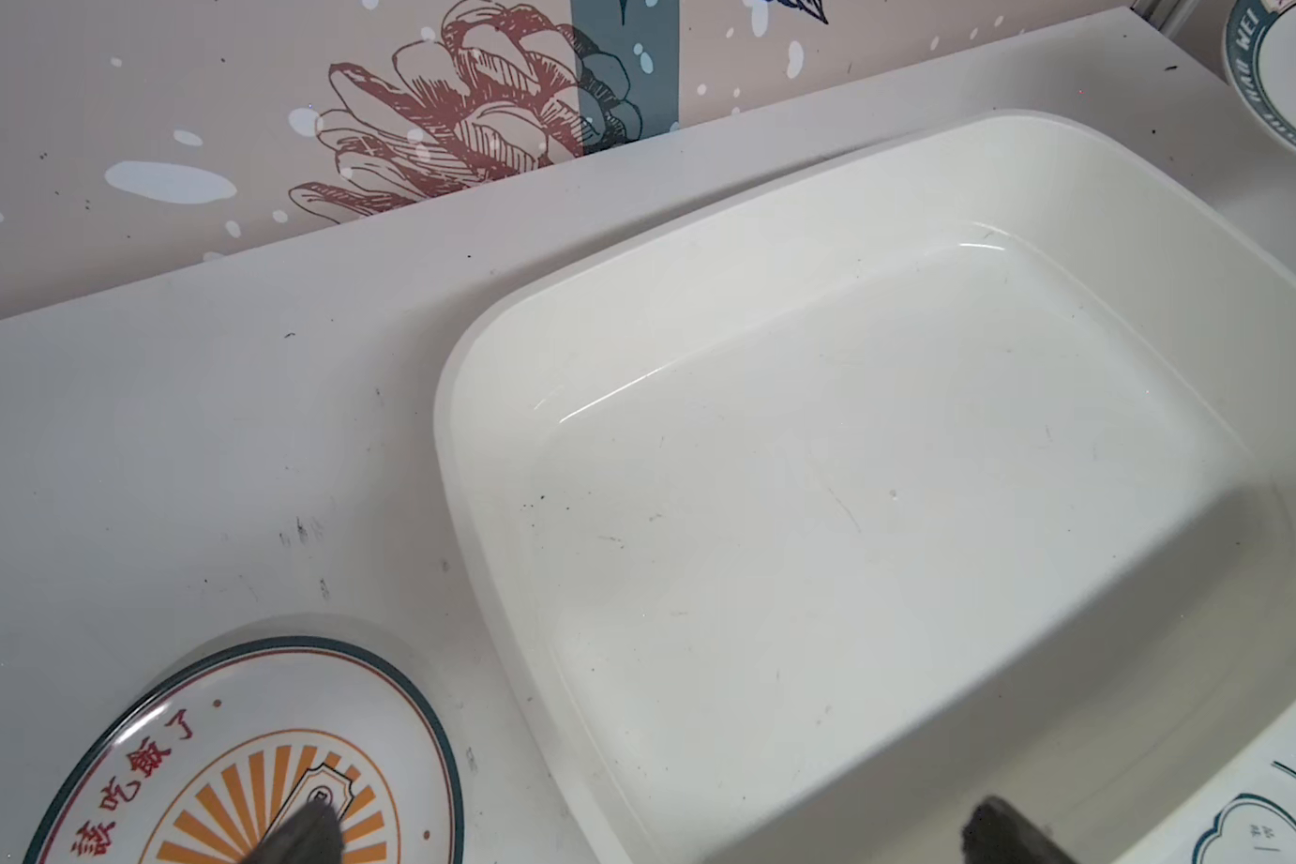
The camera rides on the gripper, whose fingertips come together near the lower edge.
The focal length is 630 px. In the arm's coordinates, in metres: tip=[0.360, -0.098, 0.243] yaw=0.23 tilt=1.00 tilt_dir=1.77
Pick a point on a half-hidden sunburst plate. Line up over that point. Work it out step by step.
Half-hidden sunburst plate: at (182, 795)
Going straight down, the gripper lands at: (626, 854)
Offset right in the image ≈ -0.200 m
Offset up in the image ≈ 0.026 m
Image right, in the arm's axes = (cos(yaw), sin(yaw)) = (cos(0.23), sin(0.23)) = (0.974, 0.228)
Image up, in the arm's axes = (-sin(yaw), cos(yaw)) = (-0.228, 0.974)
Move = offset right × image right + offset up × image up = -0.200 × (0.974, 0.228) + 0.026 × (-0.228, 0.974) = (-0.201, -0.020) m
Target = tip + move = (0.360, -0.098) + (-0.201, -0.020) = (0.159, -0.118) m
Distance to move = √((-0.201)² + (-0.020)²) = 0.202 m
Lined up before the move (within 0.02 m)? 0.202 ≥ 0.02, so no
